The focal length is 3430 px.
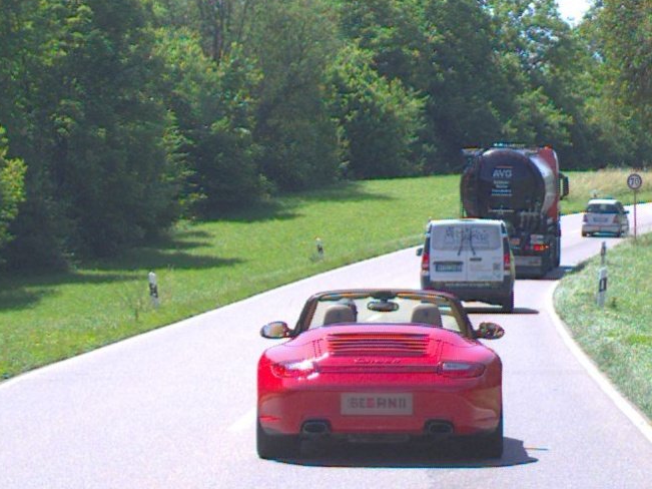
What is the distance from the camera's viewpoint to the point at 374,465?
2471 centimetres

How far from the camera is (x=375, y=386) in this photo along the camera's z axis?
2406cm

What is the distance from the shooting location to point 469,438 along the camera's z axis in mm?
24423

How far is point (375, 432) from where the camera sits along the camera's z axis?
24.1 meters

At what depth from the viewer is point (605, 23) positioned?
65897 mm
